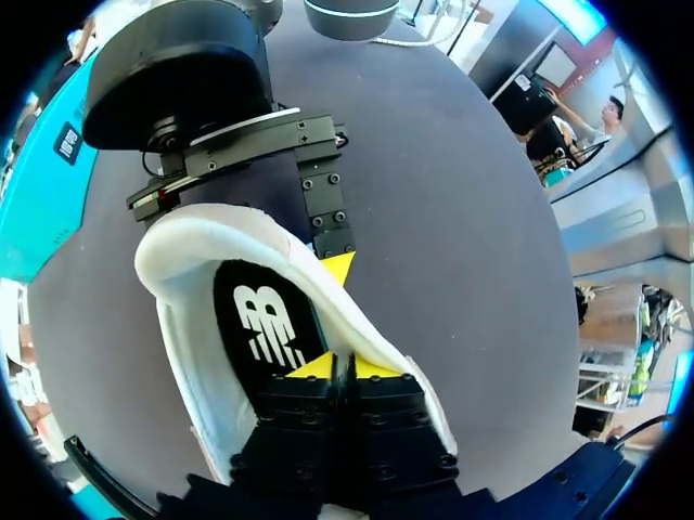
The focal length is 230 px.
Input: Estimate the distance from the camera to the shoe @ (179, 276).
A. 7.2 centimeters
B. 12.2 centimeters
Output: A. 7.2 centimeters
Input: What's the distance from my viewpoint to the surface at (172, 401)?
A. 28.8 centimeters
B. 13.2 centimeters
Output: B. 13.2 centimeters
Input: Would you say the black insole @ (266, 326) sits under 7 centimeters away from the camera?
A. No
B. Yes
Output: A. No
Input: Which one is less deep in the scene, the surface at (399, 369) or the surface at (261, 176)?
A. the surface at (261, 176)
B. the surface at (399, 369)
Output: B. the surface at (399, 369)
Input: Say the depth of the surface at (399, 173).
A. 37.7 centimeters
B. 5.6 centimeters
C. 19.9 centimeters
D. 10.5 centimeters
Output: C. 19.9 centimeters
